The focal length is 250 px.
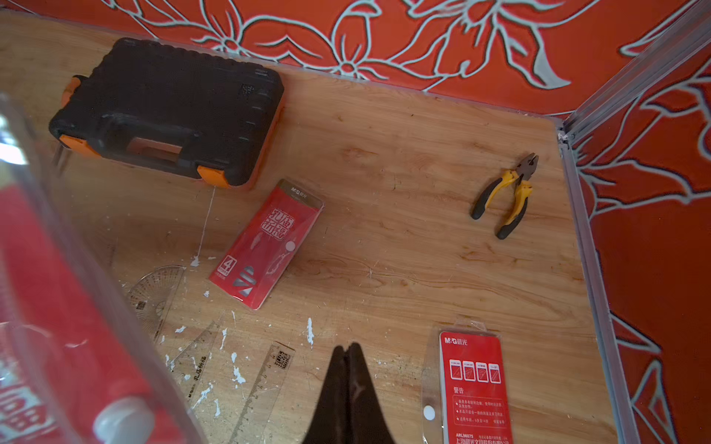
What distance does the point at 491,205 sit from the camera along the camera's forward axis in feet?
1.299

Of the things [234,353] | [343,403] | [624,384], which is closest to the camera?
[343,403]

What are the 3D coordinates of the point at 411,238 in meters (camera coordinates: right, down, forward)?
(0.094, 0.030, 0.363)

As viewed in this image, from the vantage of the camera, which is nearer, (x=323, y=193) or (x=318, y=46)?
(x=323, y=193)

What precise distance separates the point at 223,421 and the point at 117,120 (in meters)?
0.381

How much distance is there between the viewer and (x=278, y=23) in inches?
17.55

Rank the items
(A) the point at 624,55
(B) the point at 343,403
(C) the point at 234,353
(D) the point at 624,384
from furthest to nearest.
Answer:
(A) the point at 624,55 > (D) the point at 624,384 > (C) the point at 234,353 > (B) the point at 343,403

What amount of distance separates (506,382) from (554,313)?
116 mm

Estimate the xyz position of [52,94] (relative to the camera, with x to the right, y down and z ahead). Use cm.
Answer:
(-49.5, -18.9, 41.6)

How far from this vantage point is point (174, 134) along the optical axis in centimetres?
33.8

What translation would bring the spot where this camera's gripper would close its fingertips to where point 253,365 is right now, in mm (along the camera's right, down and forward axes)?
(-110, 111, 195)

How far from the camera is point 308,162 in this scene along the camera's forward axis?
40.0 cm

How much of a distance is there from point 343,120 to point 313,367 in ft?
1.174

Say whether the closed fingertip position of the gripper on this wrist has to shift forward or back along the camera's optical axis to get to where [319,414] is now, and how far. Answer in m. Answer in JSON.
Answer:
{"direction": "back", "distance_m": 0.030}

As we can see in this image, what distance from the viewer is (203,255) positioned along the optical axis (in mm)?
334

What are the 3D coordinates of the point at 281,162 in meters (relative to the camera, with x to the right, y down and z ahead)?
(-0.106, -0.080, 0.397)

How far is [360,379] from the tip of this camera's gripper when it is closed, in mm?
20

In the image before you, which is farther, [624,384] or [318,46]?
[318,46]

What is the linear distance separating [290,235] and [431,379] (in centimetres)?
24.3

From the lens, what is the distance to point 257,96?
373 mm

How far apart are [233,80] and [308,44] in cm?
17.3

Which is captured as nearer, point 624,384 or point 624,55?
point 624,384

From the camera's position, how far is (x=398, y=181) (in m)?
0.399

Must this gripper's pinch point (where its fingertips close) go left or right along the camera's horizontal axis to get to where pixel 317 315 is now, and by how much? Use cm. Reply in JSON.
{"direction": "left", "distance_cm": 3.9}

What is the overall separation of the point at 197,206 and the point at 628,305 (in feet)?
2.076

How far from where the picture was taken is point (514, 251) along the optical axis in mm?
369

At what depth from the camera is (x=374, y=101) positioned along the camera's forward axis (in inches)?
18.28
